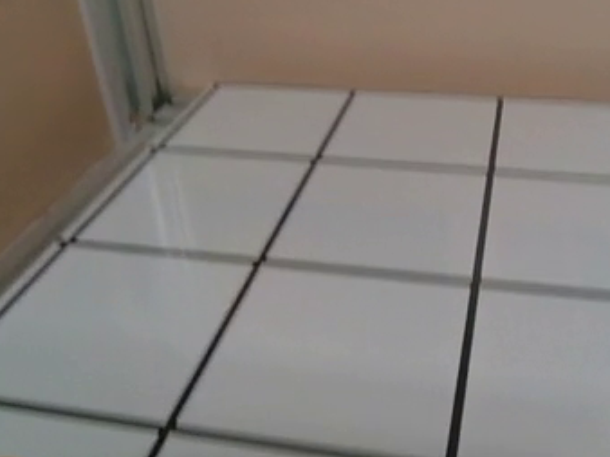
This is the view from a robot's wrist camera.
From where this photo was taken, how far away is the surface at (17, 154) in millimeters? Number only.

438

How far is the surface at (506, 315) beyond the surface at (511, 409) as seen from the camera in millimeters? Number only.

42

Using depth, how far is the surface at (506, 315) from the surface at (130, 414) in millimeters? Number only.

152

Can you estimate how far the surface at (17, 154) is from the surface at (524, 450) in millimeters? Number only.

338

